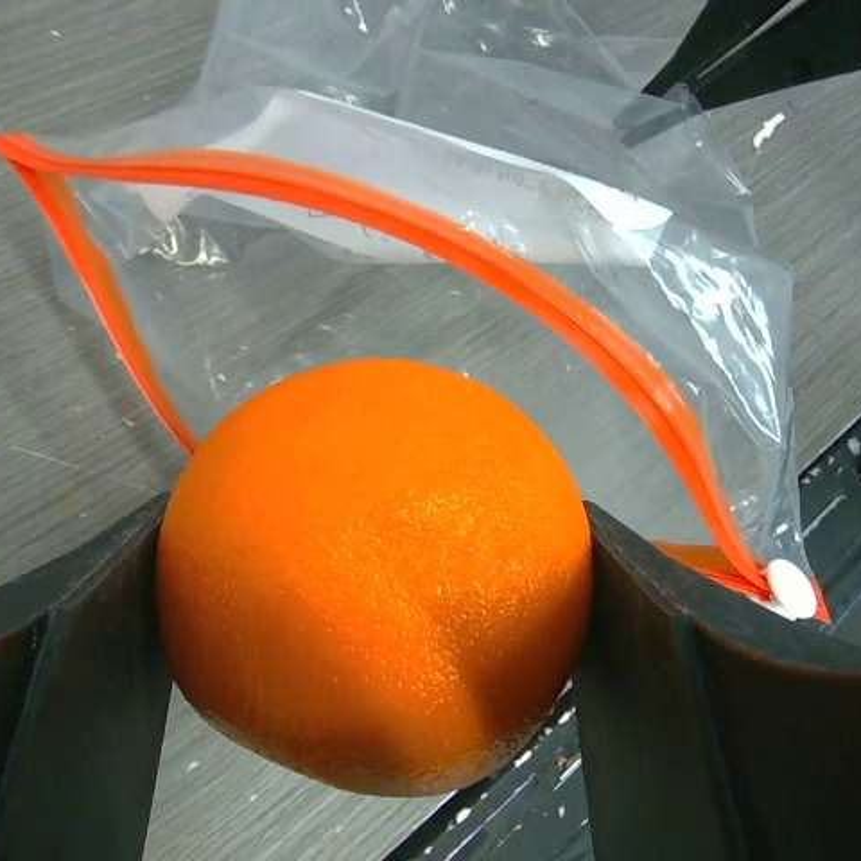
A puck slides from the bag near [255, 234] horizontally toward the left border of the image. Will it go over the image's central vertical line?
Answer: no
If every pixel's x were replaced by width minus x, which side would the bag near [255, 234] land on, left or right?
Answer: right
